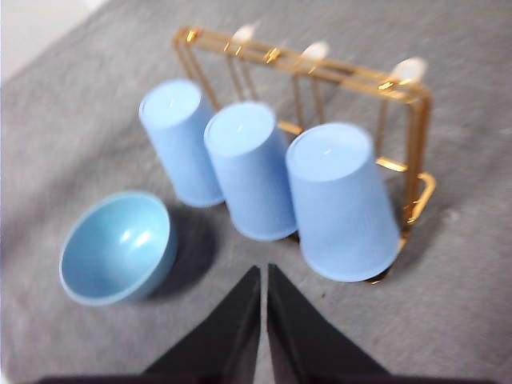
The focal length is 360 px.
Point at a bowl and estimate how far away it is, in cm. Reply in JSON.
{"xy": [116, 249], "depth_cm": 40.4}
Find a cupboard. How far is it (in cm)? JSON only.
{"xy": [416, 144], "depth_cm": 24.2}
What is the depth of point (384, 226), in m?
0.257
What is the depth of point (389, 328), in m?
0.304
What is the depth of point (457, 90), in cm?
41.7
